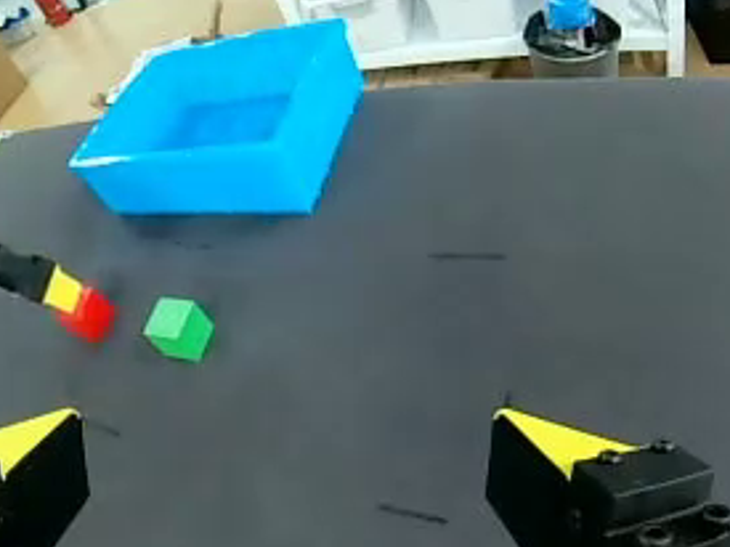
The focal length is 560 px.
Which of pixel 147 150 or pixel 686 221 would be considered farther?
pixel 147 150

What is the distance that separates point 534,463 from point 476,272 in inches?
9.79

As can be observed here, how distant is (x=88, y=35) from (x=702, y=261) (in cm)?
374.4

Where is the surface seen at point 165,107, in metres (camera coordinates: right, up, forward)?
(-0.206, 0.172, 0.542)

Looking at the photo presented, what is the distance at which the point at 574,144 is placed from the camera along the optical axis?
14.68 inches

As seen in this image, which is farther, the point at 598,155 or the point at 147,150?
the point at 147,150

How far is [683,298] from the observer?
278 millimetres

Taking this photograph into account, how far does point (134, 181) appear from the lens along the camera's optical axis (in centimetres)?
43.8

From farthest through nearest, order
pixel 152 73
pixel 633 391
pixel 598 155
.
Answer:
pixel 152 73, pixel 598 155, pixel 633 391

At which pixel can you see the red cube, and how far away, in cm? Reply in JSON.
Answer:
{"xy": [88, 312], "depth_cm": 38.8}

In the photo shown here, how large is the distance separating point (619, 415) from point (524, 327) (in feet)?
0.246

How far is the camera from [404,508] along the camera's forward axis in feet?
0.864

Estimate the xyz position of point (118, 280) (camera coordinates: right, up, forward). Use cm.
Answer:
(-20.4, -0.8, 43.7)

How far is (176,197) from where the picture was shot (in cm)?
44.2

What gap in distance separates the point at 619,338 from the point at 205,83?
45.2 centimetres

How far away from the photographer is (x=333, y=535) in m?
0.264

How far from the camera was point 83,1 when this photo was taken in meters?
3.558

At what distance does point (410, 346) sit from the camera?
32.0 cm
